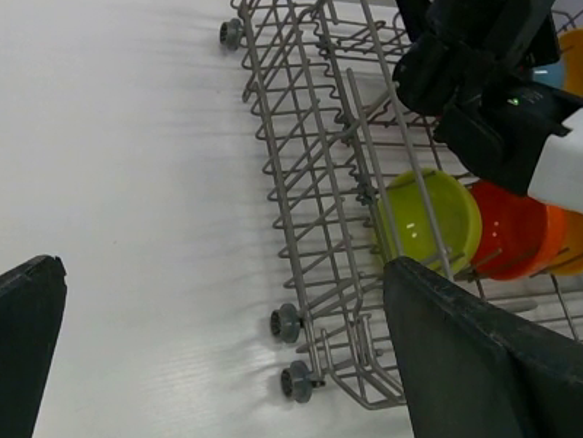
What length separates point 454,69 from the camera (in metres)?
0.431

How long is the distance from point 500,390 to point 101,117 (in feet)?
1.710

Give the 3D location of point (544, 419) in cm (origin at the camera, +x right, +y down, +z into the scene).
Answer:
(3.2, 2.5, 7.4)

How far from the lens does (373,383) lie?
0.402m

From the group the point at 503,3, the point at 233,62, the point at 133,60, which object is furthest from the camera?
the point at 233,62

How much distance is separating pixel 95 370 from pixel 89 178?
0.567 ft

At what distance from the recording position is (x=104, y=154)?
1.737 ft

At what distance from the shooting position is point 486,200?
59.0 centimetres

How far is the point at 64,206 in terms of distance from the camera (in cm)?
49.4

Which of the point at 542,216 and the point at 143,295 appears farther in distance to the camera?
the point at 542,216

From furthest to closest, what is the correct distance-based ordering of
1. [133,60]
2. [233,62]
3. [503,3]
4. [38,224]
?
[233,62]
[133,60]
[38,224]
[503,3]

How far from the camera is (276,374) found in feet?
1.674

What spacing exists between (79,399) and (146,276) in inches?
4.54

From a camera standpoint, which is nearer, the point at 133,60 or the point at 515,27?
the point at 515,27

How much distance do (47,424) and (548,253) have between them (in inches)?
17.67

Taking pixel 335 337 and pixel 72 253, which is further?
pixel 335 337

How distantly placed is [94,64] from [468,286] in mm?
450

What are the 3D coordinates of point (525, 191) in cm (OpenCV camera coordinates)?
(16.4, -1.9, 41.4)

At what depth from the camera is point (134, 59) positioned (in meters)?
0.588

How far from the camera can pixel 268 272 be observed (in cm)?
55.0

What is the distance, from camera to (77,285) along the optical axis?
0.471 meters

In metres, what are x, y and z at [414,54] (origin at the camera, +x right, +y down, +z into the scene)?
(0.095, -0.127, 0.445)

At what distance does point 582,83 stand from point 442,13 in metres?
0.361
